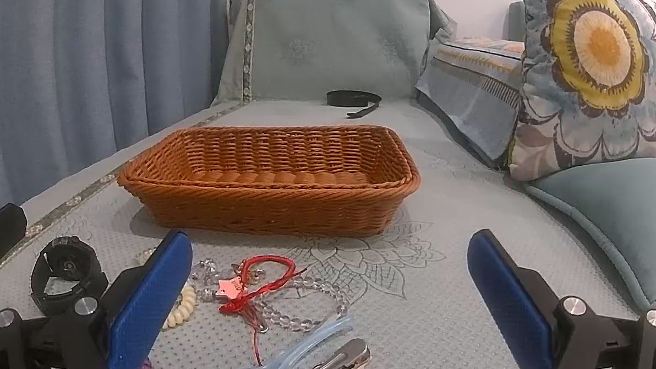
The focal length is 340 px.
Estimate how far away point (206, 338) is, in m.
0.182
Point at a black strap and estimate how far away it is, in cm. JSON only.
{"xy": [339, 98], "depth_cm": 110.5}
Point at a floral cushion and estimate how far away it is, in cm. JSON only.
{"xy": [620, 81], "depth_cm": 32.8}
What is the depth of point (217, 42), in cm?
131.2
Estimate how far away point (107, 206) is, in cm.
34.6
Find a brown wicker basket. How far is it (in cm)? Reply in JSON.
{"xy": [360, 195], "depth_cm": 26.4}
